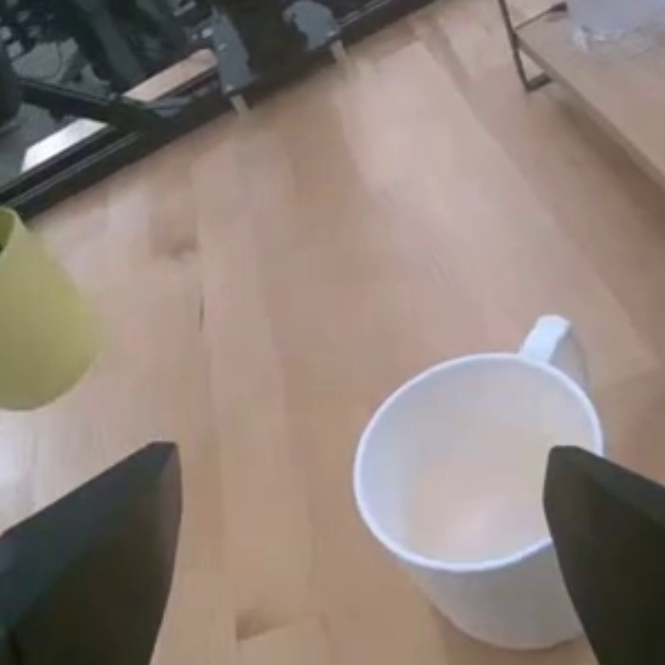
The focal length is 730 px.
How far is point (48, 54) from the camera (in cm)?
202.2
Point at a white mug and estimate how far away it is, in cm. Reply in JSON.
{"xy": [475, 491], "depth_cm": 30.5}
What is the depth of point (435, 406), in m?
0.280
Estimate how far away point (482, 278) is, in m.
0.425
